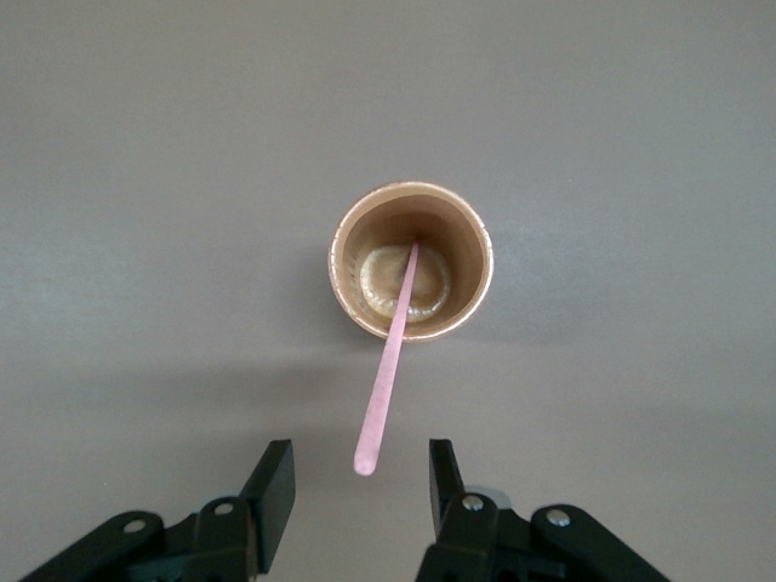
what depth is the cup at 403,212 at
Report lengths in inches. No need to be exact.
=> 11 inches
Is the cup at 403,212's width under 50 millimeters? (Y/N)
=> N
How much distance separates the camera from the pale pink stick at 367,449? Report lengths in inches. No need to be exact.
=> 6 inches
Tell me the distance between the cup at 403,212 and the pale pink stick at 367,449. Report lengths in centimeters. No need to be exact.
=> 16 centimeters
